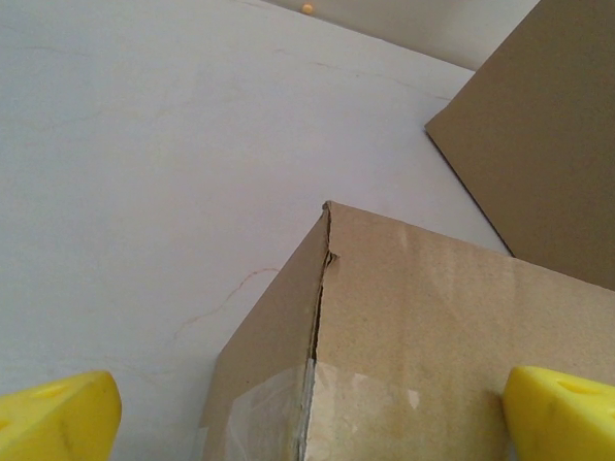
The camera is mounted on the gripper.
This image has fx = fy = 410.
What is the vertical displacement of the cardboard box at (360, 377) from the gripper axis in the gripper frame? Report lengths in cm.

Up 1.1 centimetres

Distance of the cardboard box at (360, 377) from the lens? Report lengths in cm.

8.3 centimetres

